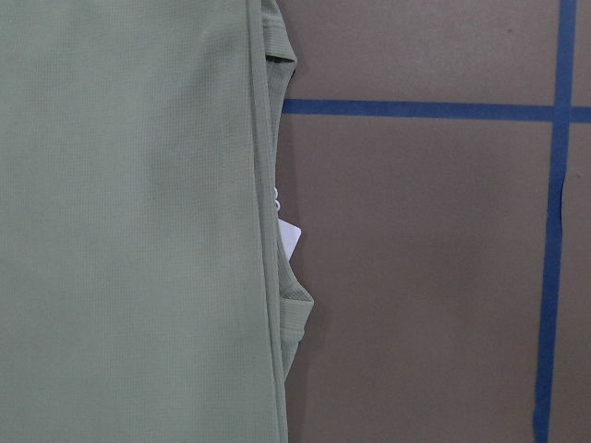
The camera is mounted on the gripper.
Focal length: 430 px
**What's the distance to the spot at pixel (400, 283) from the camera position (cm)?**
27.3 centimeters.

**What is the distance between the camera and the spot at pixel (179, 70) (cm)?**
28.5 centimeters.

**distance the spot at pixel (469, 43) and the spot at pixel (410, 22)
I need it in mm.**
40 millimeters.

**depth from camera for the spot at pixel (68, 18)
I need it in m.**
0.298 meters.

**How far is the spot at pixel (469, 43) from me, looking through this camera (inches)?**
10.8 inches.

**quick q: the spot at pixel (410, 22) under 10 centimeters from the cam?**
No.

